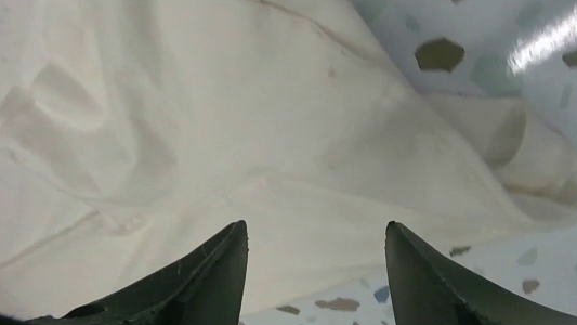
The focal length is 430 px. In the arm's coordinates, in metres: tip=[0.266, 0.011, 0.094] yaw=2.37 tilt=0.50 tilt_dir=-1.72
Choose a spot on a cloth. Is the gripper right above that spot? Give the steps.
Cloth: pixel (200, 88)
Spot straight below the gripper: (357, 157)
Gap right in the image: about -0.087 m
Gap up in the image: about 0.024 m
Image right, in the arm's axes = (cos(yaw), sin(yaw)) = (cos(2.37), sin(2.37)) = (-0.717, 0.697)
Image up, in the arm's axes = (-sin(yaw), cos(yaw)) = (-0.697, -0.717)
Move = gap right * image right + gap up * image up = -0.087 * (-0.717, 0.697) + 0.024 * (-0.697, -0.717) = (0.046, -0.078) m
Goal = tip + move = (0.266, 0.011) + (0.046, -0.078) = (0.312, -0.067) m
Length of the move = sqrt(0.046^2 + (-0.078)^2) = 0.091 m
Lined up (within 0.02 m)? 0.091 >= 0.02, so no
